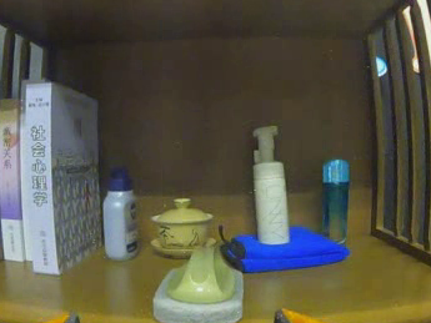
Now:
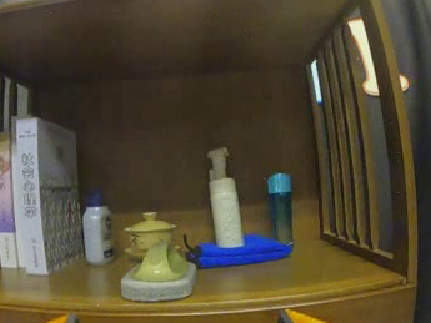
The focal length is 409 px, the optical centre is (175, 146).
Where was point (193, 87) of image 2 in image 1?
[237, 54]
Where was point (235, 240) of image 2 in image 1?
[280, 234]
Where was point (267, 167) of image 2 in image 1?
[322, 152]
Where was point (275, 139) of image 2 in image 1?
[330, 119]
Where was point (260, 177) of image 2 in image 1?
[313, 163]
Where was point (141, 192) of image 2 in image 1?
[173, 175]
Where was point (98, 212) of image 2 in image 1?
[121, 198]
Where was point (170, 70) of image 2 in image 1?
[212, 32]
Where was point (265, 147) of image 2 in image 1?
[319, 128]
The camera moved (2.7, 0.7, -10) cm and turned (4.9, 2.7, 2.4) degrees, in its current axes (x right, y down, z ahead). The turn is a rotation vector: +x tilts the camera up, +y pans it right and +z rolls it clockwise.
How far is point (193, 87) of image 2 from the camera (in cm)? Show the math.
Match in image 1: (237, 54)
Lens distortion: too large to triangulate
Depth ≈ 70.7 cm
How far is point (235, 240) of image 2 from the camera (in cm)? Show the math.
Match in image 1: (280, 234)
Lens distortion: too large to triangulate
Depth ≈ 57.8 cm
